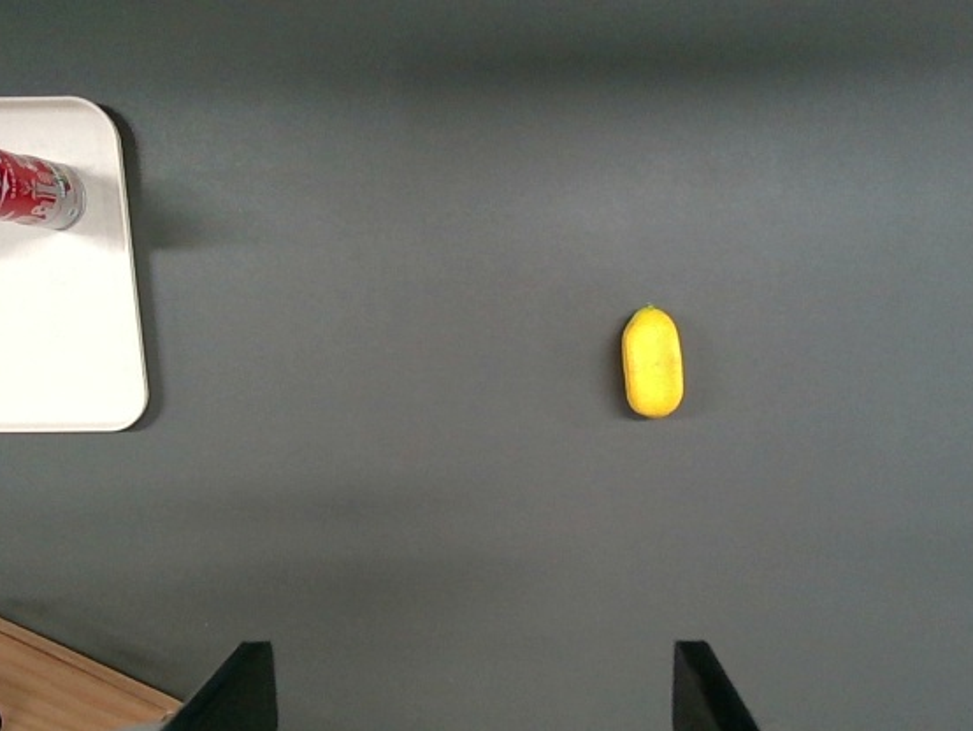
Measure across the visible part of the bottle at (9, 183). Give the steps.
Physical size ≈ 5.0 cm
Opposite edges: (5, 221), (14, 153)
Apparent size = √((14 - 5)² + (221 - 153)²) = 69 px
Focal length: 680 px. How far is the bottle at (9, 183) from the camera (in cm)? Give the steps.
Distance from the camera = focal length · physical size / apparent size = 680 · 5.0 / 69 = 49.3 cm
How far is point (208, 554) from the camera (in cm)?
60.3
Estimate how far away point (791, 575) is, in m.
0.604
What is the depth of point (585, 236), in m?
0.551
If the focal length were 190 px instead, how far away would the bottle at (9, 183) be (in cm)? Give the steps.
Distance from the camera = focal length · physical size / apparent size = 190 · 5.0 / 69 = 13.8 cm
